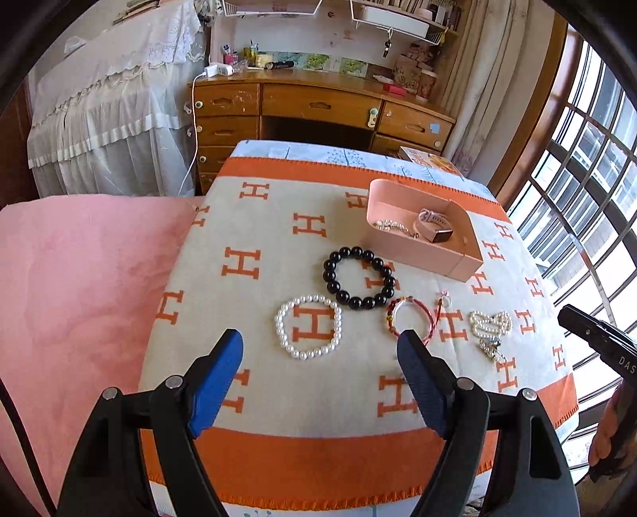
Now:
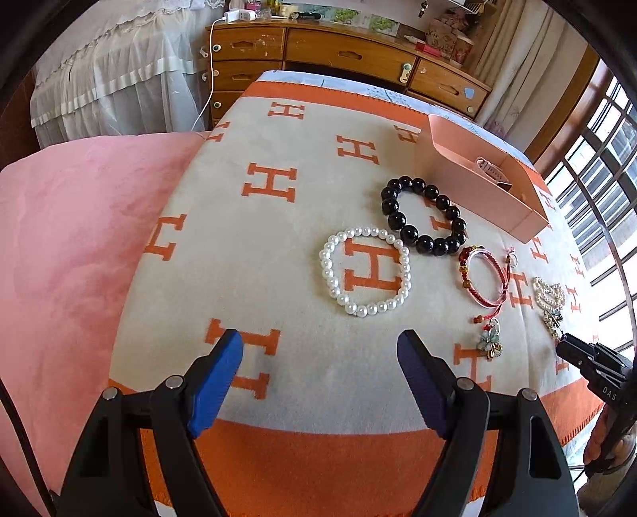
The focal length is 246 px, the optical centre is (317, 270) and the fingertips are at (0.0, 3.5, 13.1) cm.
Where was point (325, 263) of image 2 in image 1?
[278, 324]
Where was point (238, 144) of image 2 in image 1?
[217, 229]
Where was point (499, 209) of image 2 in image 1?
[431, 259]
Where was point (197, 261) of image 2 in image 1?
[193, 326]
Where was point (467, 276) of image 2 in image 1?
[393, 324]
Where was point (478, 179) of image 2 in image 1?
[407, 240]
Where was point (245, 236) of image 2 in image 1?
[225, 307]
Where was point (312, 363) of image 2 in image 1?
[271, 390]
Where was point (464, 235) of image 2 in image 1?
[393, 289]
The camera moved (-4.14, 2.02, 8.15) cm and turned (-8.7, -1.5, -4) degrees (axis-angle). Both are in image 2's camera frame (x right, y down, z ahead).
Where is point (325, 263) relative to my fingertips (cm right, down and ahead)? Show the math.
Same point in image 1: (278, 324)
Lens distortion: small
With the camera's turn undone = (278, 324) rotated by (8.7, 1.5, 4) degrees = (283, 283)
Parallax in x = 283 − 325 = -42 px
Pixels from centre = 283 − 317 = -34 px
Depth = (focal length × move right − pixels from centre × move ahead) / parallax = (246 × (-4.14) − (-34) × 8.15) / (-42) = (-1018.44 − (-277.1)) / (-42) = -741.34 / (-42) = 17.7 cm
Right of the camera = (x − centre x) × depth / focal length = (325 − 317) × 17.7 / 246 = 0.6 cm
Down from the camera = (y − centre y) × depth / focal length = (263 − 270) × 17.7 / 246 = -0.5 cm
From the fingertips = (right, down, depth) − fingertips = (0.6, -0.5, 17.7) − (0.0, 3.5, 13.1) = (0.6, -4.0, 4.6) cm
Is that point where the fingertips would close? no
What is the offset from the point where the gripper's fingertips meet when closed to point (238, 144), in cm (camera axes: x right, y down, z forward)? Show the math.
Same point in image 1: (217, 229)
Lens distortion: too large to triangulate
Depth by eye ≈ 22.6 cm
Right of the camera ≈ -8.3 cm
Down from the camera ≈ -13.3 cm
From the fingertips = (right, down, depth) − fingertips = (-8.3, -13.3, 22.6) − (0.0, 3.5, 13.1) = (-8.3, -16.8, 9.5) cm
Is that point where the fingertips would close? no
